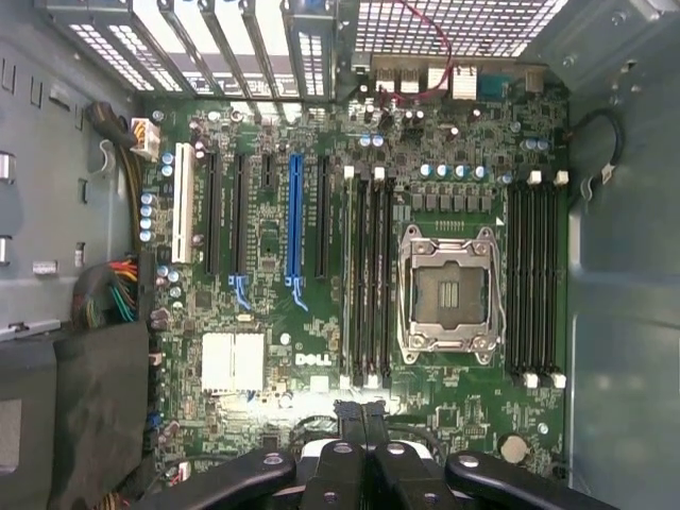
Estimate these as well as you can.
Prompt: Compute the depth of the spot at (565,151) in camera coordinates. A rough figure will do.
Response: ~32 cm

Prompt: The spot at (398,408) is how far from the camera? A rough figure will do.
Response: ~32 cm

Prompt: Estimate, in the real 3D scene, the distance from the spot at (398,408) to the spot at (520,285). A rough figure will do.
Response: ~13 cm

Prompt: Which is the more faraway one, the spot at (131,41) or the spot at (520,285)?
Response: the spot at (520,285)

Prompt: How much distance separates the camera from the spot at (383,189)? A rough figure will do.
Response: ~31 cm

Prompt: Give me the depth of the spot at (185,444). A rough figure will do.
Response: ~31 cm

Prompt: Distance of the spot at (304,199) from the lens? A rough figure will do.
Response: ~32 cm

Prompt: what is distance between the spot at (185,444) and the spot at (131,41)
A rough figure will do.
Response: ~28 cm

